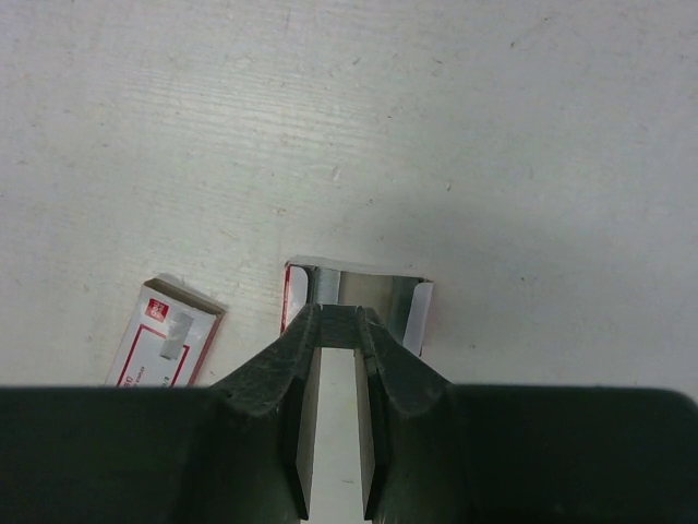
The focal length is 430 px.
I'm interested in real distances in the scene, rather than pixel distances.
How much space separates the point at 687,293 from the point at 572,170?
0.279 feet

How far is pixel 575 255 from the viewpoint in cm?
20.7

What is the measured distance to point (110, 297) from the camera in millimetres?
218

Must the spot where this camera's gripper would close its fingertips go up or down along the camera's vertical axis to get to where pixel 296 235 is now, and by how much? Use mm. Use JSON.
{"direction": "up", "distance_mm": 31}

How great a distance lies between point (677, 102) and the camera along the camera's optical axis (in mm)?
194

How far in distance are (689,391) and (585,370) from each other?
0.180 ft

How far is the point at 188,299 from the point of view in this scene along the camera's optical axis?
0.703 ft

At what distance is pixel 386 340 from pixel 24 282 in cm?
20.7

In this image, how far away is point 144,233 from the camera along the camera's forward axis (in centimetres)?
21.1

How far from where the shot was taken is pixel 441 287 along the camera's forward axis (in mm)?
212

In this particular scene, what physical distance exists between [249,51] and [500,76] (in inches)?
4.53

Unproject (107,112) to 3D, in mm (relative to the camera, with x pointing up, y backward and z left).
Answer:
(70, -202, 114)

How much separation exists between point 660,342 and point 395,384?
201 mm

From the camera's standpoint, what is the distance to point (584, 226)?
0.204m

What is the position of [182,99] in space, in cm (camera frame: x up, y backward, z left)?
(7.5, -20.0, 7.7)

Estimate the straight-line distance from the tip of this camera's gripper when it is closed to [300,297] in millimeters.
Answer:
57

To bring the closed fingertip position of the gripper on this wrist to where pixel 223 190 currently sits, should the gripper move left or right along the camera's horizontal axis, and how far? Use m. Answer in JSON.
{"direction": "left", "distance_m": 0.057}

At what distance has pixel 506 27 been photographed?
191 millimetres

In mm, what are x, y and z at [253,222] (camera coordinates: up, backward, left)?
(19, -209, 45)

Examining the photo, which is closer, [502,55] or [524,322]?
[502,55]

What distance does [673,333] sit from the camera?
21.2 cm

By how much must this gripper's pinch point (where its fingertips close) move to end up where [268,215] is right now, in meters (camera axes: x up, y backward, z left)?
(0.040, -0.059, 0.035)

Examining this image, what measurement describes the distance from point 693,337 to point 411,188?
16.0 cm
